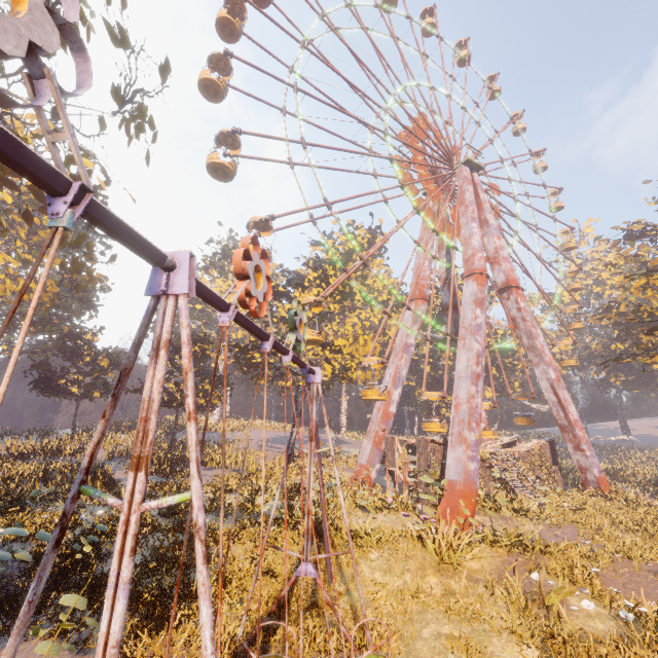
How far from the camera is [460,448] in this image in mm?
17625

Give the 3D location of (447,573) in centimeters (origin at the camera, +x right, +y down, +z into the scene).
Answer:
(365, 750, 1011)

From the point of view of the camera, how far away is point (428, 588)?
9758mm

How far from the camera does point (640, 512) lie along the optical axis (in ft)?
63.3

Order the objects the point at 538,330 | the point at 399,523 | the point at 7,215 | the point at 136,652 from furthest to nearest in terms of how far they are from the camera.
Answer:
the point at 538,330 → the point at 7,215 → the point at 399,523 → the point at 136,652

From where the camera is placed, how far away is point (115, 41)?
10977 millimetres

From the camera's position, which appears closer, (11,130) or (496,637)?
(496,637)

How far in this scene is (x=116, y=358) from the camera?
37594mm

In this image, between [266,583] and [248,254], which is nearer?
[248,254]

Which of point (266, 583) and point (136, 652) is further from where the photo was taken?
point (266, 583)

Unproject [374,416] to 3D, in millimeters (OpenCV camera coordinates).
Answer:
(3507, 6738, 25219)

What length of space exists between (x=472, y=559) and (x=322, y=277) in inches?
968

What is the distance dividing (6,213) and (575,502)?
3702 cm

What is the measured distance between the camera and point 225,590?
9961mm

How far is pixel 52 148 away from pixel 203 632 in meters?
3.18

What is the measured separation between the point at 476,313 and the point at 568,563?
14.2 meters

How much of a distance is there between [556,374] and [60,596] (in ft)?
95.9

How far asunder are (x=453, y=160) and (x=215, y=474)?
33995 mm

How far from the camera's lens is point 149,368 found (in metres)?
2.73

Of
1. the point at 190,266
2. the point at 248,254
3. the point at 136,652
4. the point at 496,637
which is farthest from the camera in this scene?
the point at 496,637

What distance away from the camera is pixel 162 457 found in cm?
2834

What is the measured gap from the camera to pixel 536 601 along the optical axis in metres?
8.42

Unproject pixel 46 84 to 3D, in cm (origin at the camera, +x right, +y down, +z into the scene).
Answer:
(-162, -140, 189)
